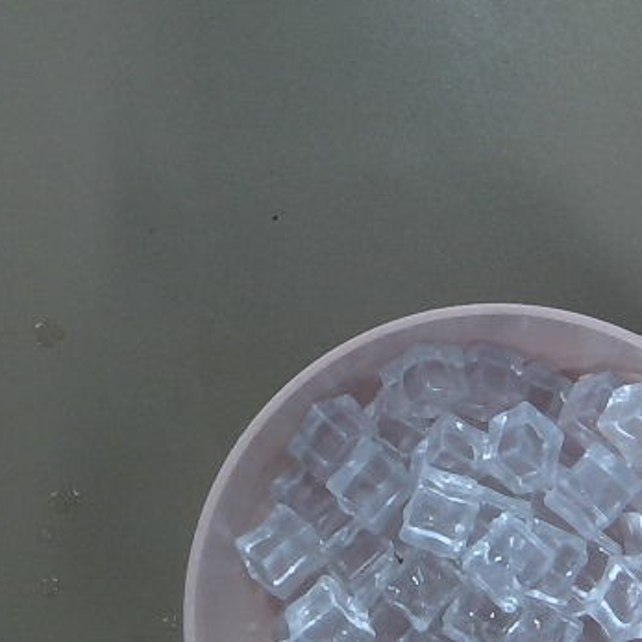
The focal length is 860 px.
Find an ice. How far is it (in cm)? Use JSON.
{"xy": [282, 548], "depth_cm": 30.3}
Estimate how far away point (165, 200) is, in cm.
37.4
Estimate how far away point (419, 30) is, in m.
0.37
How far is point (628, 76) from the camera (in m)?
0.36
